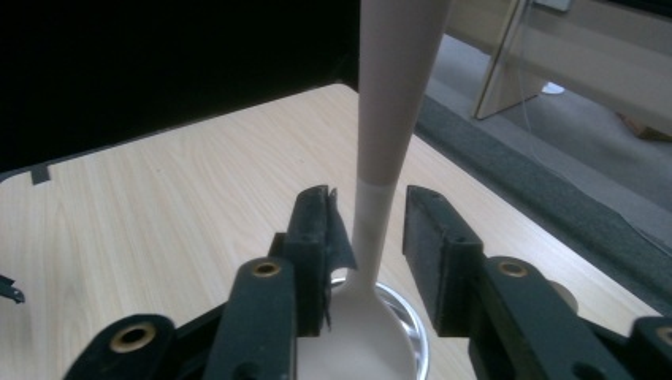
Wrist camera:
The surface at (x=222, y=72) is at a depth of 64.5 centimeters.
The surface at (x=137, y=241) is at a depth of 42.2 centimeters.
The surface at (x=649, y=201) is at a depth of 144.2 centimeters.
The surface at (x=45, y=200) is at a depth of 46.2 centimeters.
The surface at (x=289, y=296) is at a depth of 6.2 centimeters.
